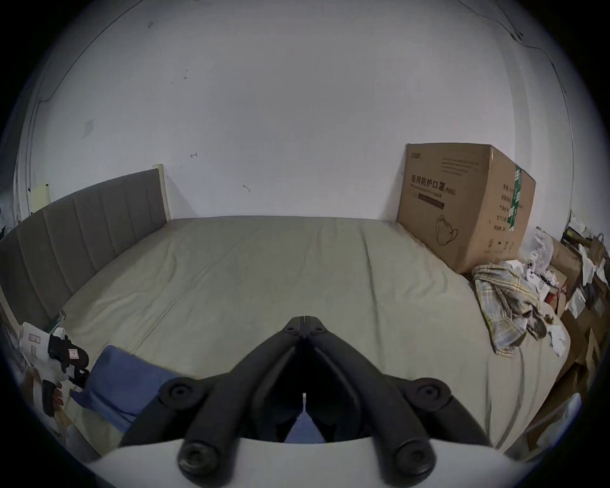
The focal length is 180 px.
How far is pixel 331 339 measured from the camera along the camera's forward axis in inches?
3.25

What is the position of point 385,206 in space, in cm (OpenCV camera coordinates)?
(49.8, -23.7, 102.9)

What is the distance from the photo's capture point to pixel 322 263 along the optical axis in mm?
574

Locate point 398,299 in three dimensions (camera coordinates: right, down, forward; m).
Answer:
(0.246, 0.144, 0.419)

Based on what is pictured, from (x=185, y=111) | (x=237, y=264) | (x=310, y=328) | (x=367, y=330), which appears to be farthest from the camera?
(x=185, y=111)

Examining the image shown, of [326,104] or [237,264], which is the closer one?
[237,264]

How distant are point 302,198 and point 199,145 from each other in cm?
69.6

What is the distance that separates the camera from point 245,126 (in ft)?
2.645

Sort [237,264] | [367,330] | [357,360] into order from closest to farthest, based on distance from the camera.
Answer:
[357,360]
[367,330]
[237,264]

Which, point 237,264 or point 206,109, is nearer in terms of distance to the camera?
point 237,264

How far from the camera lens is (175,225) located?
2.890ft

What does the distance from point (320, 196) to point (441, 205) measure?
637mm

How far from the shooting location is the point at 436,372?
0.222 m

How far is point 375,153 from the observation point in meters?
0.890

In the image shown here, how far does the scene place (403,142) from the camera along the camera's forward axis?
0.851m

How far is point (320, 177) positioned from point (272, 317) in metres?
0.804

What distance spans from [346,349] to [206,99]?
1222 mm

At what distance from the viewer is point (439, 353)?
260 millimetres

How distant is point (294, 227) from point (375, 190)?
0.538 meters

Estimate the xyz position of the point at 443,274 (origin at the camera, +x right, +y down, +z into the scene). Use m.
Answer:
(0.501, 0.107, 0.520)

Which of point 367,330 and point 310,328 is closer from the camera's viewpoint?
point 310,328

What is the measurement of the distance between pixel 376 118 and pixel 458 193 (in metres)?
0.606

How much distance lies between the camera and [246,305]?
0.395 m
